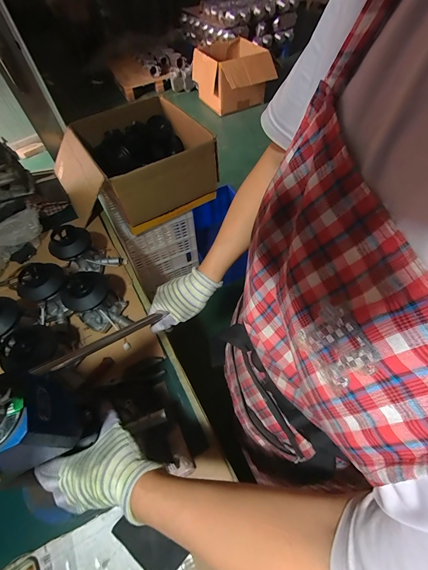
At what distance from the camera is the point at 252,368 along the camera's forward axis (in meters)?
0.33

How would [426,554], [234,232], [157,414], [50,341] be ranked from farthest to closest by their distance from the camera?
[50,341] > [157,414] > [234,232] > [426,554]

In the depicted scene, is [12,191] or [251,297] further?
[12,191]

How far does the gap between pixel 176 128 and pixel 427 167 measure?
121.3 cm

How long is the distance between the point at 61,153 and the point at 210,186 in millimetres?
609

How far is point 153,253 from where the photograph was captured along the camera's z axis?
47.99 inches

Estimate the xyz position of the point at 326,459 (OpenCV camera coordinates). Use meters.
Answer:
(0.123, 0.191, 0.287)

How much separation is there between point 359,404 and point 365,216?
0.11 m

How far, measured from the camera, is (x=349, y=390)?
15.5cm

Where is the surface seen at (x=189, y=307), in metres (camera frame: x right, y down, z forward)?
(-0.040, 0.036, 0.430)

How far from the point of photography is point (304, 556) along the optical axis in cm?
19.2

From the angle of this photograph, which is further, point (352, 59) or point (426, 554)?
point (352, 59)

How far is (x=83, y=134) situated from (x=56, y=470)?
1.14 metres

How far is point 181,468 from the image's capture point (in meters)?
0.50

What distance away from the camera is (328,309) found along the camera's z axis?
6.56 inches

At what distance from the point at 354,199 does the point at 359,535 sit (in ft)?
0.73

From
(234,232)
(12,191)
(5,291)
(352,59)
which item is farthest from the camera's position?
(12,191)

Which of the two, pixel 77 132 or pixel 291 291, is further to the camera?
pixel 77 132

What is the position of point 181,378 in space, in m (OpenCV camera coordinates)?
(-0.077, 0.219, 0.612)

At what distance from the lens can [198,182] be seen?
100.0 centimetres

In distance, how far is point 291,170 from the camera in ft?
0.67

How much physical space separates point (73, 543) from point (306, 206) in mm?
658

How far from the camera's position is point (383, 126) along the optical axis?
148 millimetres
